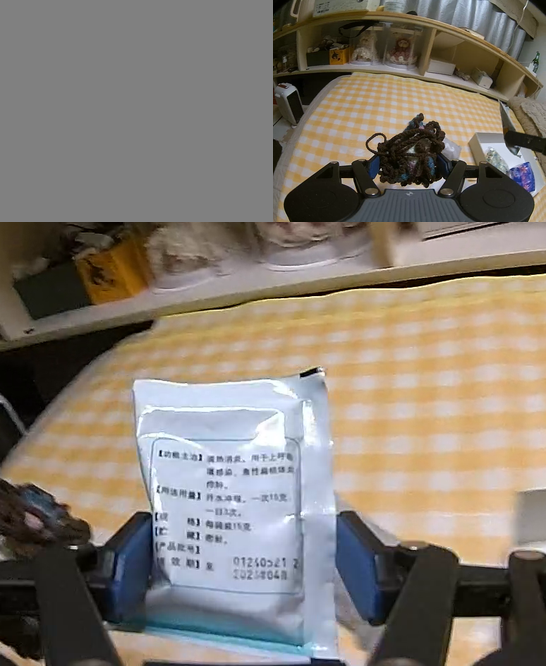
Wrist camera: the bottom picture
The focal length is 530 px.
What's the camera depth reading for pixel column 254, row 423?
Depth: 13.8 cm.
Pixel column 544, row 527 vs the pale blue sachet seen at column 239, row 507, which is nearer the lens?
The pale blue sachet seen at column 239, row 507 sits closer.
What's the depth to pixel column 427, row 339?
Roughly 50.4 cm from the viewpoint.
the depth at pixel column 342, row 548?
That's 12.3 cm.
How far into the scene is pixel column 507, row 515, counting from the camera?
Approximately 34.5 cm.
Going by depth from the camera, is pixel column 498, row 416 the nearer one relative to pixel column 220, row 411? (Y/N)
N
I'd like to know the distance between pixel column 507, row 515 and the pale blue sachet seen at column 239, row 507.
Around 27.8 cm.
